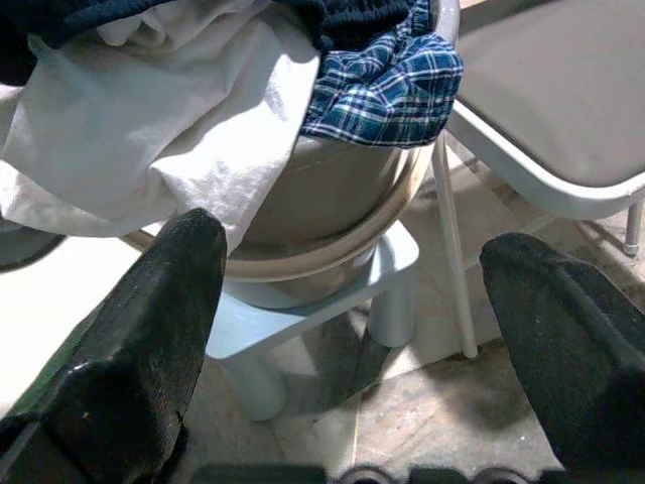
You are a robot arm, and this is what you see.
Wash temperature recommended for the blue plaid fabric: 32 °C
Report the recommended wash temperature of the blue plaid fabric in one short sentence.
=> The recommended wash temperature for the blue plaid fabric is 32 °C.
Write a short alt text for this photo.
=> Gripper facing a heap of fabric
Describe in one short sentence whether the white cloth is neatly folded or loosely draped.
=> The white cloth is loosely draped.
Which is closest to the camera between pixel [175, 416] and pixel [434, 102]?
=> Pixel [175, 416].
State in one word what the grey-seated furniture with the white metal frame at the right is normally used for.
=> Sitting
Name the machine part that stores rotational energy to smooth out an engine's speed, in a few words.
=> A flywheel
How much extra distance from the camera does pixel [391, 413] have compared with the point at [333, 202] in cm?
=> 40.7 cm.
